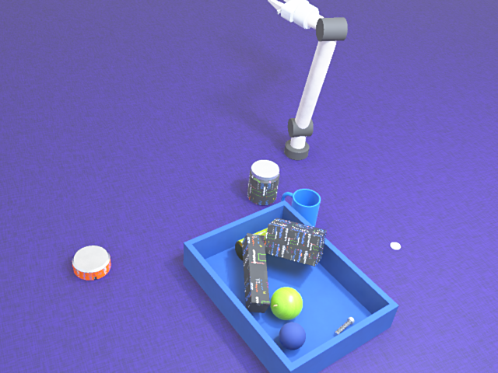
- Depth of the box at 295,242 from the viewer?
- about 1.31 m
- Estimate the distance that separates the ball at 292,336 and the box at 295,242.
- about 0.22 m
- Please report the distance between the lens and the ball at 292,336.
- about 1.18 m
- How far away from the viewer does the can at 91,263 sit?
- about 1.31 m
